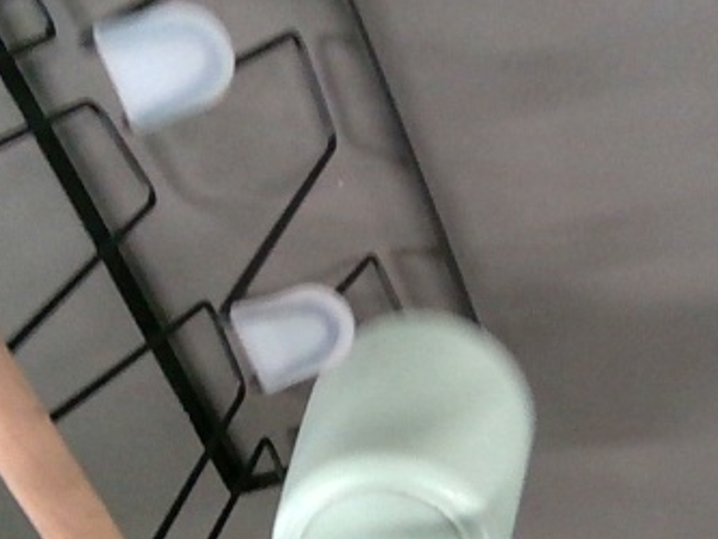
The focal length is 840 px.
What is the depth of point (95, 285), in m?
0.34
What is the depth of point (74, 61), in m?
0.31
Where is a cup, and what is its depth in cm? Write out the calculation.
Pixel: (415, 443)
Endpoints: (292, 458), (514, 513)
Size in pixels = √((514 - 292)² + (513 - 458)²) = 229 px
Actual size ≈ 6.6 cm
Depth = focal length · actual size / size in pixels = 840 · 6.6 / 229 = 24.2 cm
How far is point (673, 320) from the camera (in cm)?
34.2
